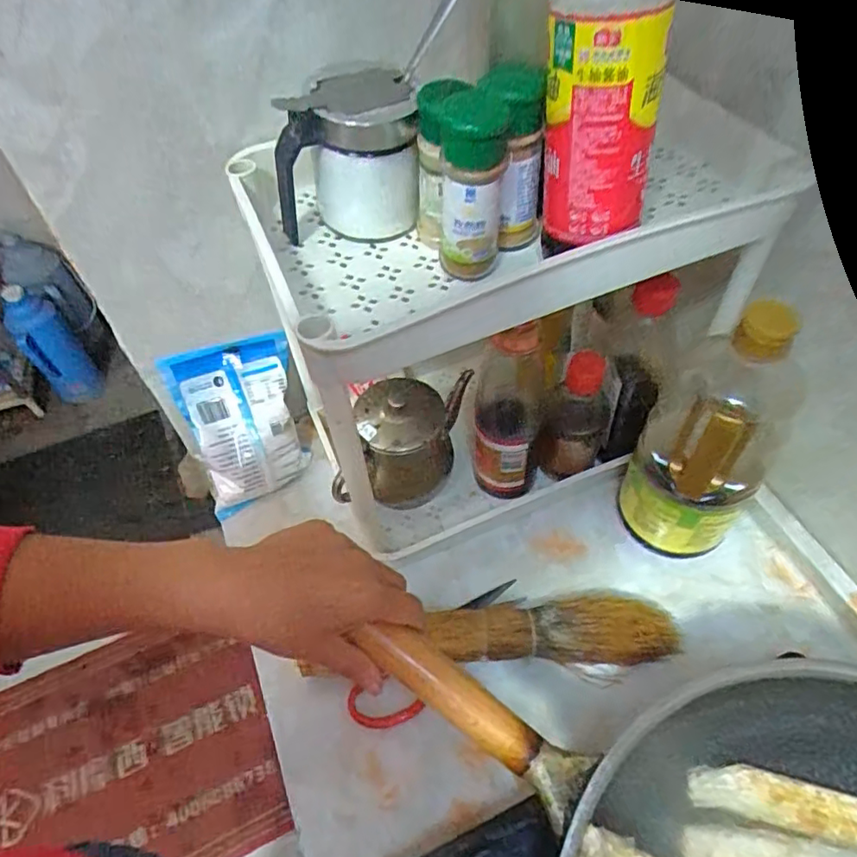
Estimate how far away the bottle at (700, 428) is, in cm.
47.3
